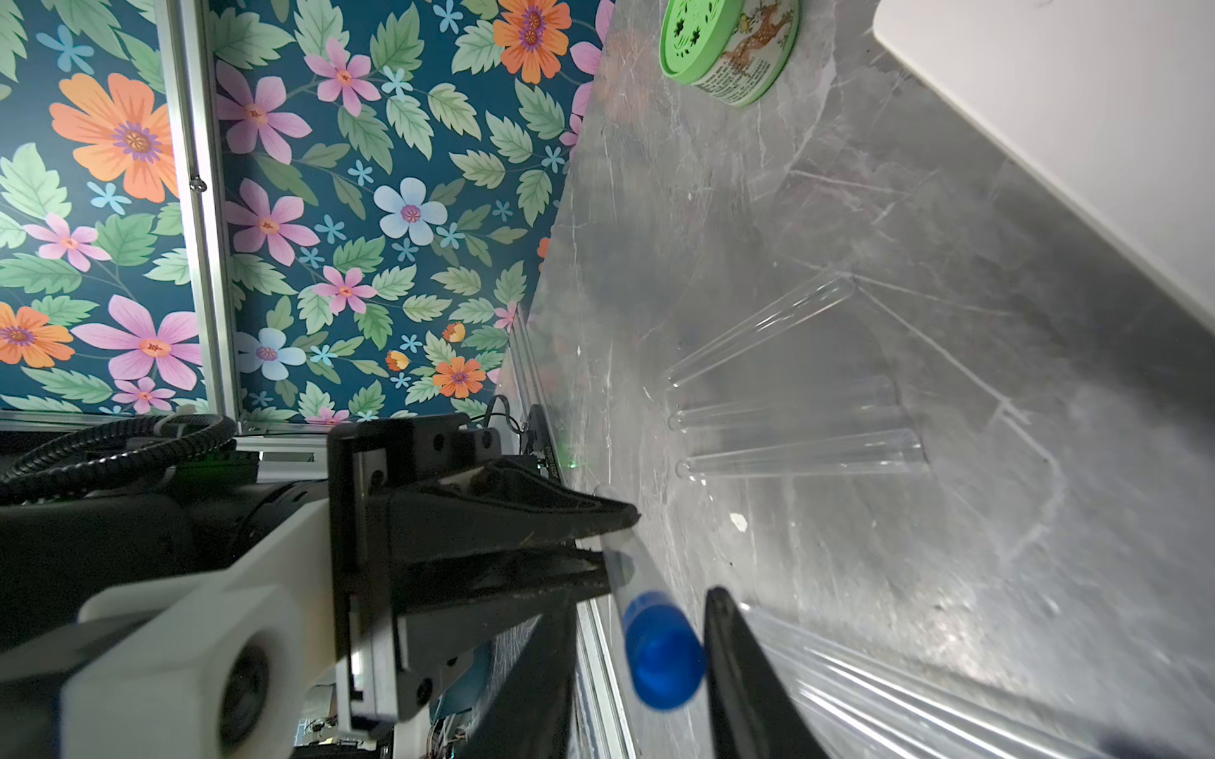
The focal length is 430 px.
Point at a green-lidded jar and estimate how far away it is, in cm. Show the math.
Pixel: (728, 40)
Opposite edges: (660, 53), (790, 53)
Size in the image = 790 - 660 = 130 px
Physical size: about 7.4 cm
Distance = focal length * physical size / size in the image = 430 * 7.4 / 130 = 24.5 cm
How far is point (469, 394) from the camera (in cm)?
80.6
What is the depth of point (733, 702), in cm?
6.4
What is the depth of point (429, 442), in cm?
17.7
